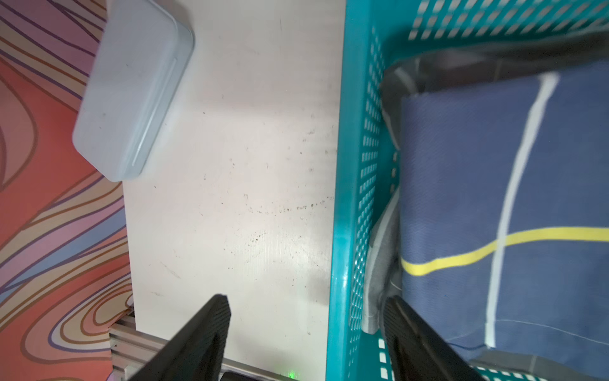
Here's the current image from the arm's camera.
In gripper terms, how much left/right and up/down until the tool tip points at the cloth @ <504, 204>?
129 millimeters to the right; 17 millimeters up

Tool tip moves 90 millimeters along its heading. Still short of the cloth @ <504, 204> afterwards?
no

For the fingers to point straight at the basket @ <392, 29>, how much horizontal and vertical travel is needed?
71 millimeters to the right; 117 millimeters up

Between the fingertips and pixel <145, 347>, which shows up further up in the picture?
the fingertips

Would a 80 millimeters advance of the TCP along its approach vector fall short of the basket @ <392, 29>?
yes

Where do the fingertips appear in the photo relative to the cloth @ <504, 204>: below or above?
below

